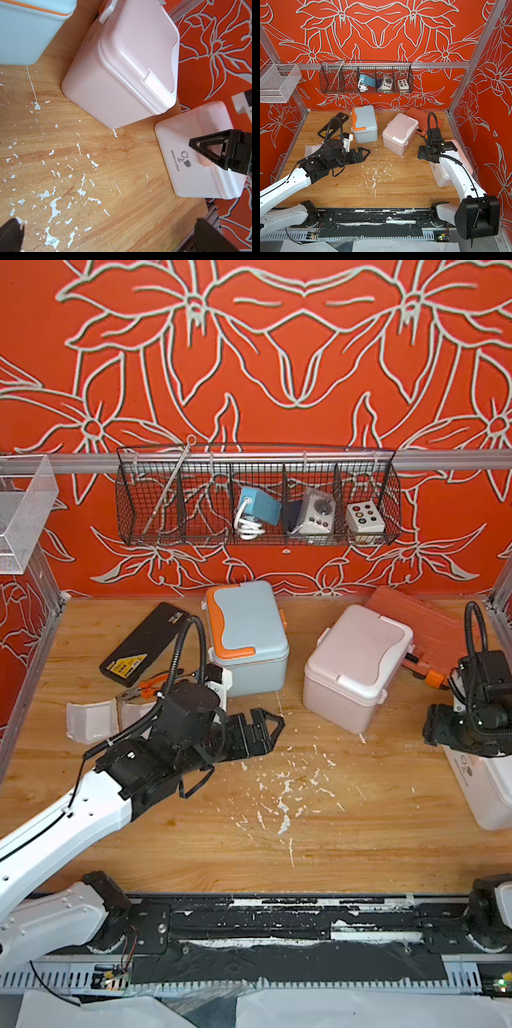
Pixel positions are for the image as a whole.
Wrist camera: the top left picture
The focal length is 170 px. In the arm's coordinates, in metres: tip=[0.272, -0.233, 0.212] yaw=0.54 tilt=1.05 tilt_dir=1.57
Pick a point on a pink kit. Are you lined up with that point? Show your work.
Pink kit: pixel (114, 68)
Spot straight below the gripper: (13, 212)
Offset right in the image ≈ 0.063 m
Offset up in the image ≈ 0.170 m
Image right, in the arm's axes = (cos(yaw), sin(yaw)) = (cos(0.54), sin(0.54)) = (0.858, 0.514)
Image up, in the arm's axes = (-sin(yaw), cos(yaw)) = (-0.514, 0.858)
Move = offset right × image right + offset up × image up = 0.063 × (0.858, 0.514) + 0.170 × (-0.514, 0.858) = (-0.033, 0.178) m
Goal = tip + move = (0.272, -0.233) + (-0.033, 0.178) = (0.239, -0.055) m
Length of the move = √((-0.033)² + 0.178²) = 0.181 m
Lined up (within 0.02 m)? 0.181 ≥ 0.02, so no
